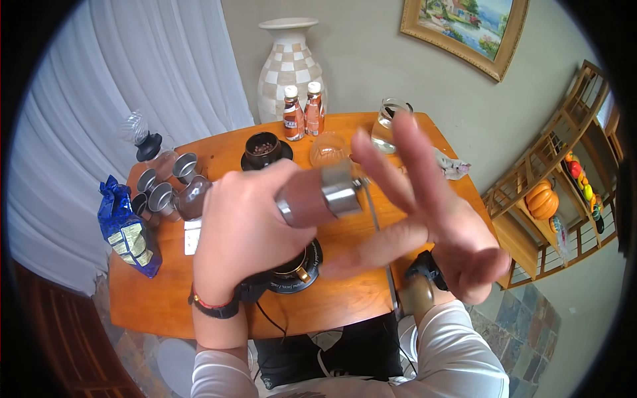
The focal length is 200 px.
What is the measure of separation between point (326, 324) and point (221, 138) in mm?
602

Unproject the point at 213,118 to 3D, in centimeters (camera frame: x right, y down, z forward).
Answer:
(-78.0, -64.6, 124.4)

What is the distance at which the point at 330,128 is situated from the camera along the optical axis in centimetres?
58.4

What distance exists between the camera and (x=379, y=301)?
1.239ft

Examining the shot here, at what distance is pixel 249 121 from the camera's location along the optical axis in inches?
57.66

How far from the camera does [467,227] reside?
0.089 meters

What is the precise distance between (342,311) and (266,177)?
12.52 inches

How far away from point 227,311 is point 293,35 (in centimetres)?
109.8

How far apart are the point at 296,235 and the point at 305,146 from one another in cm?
39.6

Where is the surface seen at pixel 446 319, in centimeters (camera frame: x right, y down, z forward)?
(19.4, 17.5, 23.3)

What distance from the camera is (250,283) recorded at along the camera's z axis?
22.5 centimetres

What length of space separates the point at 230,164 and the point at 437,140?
67.5 centimetres

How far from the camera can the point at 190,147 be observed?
0.544m

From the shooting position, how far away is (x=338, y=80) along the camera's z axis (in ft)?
3.288

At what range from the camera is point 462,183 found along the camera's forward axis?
519 mm

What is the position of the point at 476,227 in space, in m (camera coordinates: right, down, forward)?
(0.090, 0.012, 0.092)

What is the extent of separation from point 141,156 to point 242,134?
34.3 centimetres

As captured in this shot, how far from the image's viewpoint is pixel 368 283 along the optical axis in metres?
0.393
